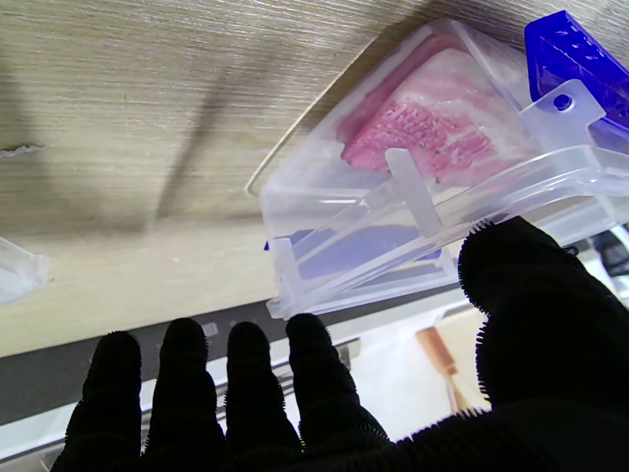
In camera coordinates, the bacon seen at 428,124 has a depth of 132 mm.
The camera's distance to the surface at 259,292 comes out to 457 mm.
The depth at the surface at 18,440 is 333 mm.
In this image, the surface at 41,291 is behind the surface at 487,109 by roughly 110 mm.
The surface at 201,80 and the bacon seen at 428,124 are 79 mm apart.
The distance between the lens and the surface at 201,80 is 109 mm.
The estimated depth of the surface at 400,128 from the camera is 136 mm.
Looking through the camera, the surface at 56,290 is about 230 mm away.
